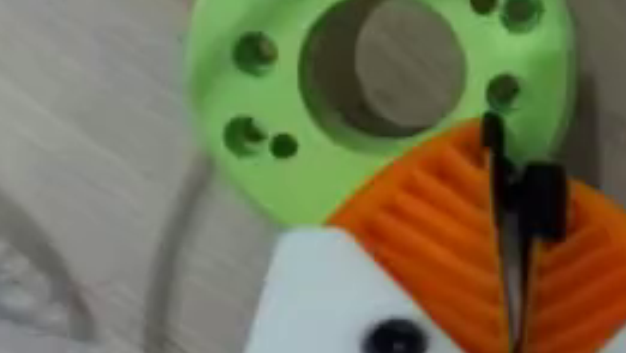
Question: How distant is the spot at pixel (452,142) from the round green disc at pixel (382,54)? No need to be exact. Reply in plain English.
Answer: They're about 6 cm apart.

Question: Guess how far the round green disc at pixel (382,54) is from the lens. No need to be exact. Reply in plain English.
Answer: I'd estimate 23 cm.

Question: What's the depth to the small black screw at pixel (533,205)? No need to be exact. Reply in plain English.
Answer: Approximately 17 cm.

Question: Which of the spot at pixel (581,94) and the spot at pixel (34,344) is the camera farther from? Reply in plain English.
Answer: My answer is the spot at pixel (34,344).

